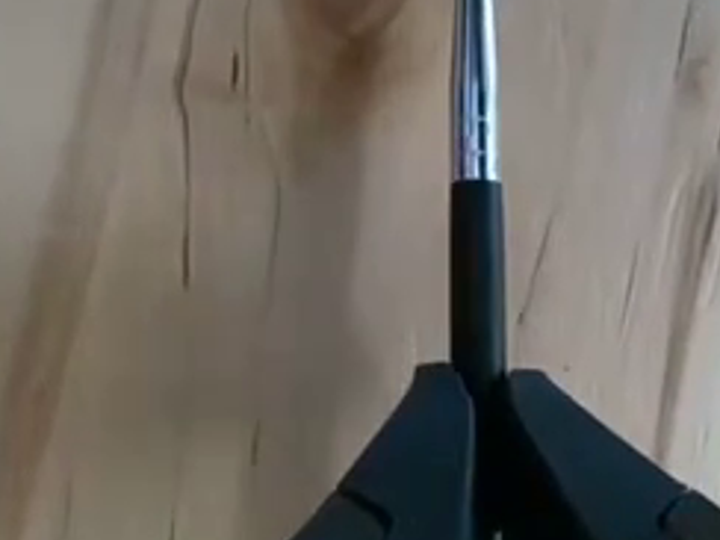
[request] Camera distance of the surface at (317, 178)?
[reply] 11.9 centimeters
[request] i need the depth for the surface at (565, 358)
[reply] 12.5 centimeters
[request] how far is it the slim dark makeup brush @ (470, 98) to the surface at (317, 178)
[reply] 2.1 centimeters
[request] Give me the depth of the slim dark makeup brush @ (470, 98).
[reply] 11.4 centimeters
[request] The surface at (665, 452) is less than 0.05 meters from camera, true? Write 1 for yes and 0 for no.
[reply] 0
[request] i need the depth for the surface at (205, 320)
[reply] 11.4 centimeters
